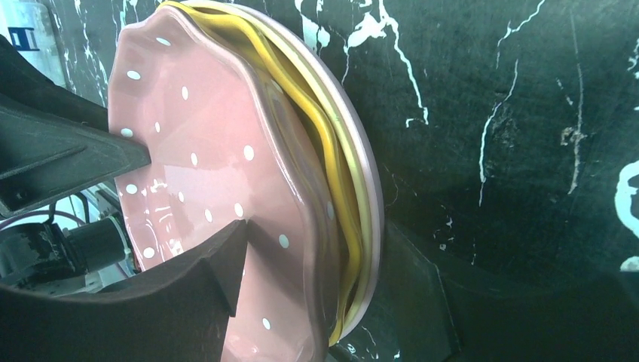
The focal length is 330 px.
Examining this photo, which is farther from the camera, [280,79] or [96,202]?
[96,202]

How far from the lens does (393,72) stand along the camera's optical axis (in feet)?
0.448

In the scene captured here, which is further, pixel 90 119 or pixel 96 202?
pixel 96 202

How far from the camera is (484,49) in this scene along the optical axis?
0.113 m

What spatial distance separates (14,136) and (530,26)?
25.7 cm

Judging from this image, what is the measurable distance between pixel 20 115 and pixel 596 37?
0.865 ft

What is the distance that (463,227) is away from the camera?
0.137m

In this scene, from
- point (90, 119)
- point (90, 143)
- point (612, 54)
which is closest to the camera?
point (612, 54)

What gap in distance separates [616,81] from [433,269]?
77 millimetres

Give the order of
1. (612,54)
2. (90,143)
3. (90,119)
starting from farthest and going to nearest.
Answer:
(90,119)
(90,143)
(612,54)

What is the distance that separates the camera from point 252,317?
100mm

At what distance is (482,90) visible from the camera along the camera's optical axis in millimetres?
117

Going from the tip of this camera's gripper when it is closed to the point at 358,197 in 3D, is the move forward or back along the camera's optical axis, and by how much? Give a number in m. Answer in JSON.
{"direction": "back", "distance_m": 0.032}

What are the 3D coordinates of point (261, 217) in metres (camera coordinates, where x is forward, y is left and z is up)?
(0.140, 0.025, -0.014)

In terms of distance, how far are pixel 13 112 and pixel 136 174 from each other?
0.232 ft

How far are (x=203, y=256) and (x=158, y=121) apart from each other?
13.0cm

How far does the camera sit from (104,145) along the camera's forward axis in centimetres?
20.3

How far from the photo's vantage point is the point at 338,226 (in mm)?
121

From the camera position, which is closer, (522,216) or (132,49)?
(522,216)

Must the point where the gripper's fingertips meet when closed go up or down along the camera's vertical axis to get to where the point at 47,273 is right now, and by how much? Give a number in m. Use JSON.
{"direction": "down", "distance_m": 0.081}

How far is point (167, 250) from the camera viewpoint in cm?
22.6

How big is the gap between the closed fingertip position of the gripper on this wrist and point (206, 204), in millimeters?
64

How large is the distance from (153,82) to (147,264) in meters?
0.129

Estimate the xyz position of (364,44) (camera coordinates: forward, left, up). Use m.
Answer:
(0.142, -0.019, 0.061)

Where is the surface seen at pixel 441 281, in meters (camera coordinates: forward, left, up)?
(0.075, -0.028, -0.023)

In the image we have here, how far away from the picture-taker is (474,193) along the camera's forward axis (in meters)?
0.130

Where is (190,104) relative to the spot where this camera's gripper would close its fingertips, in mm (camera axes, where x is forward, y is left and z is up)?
(9, 61, 58)
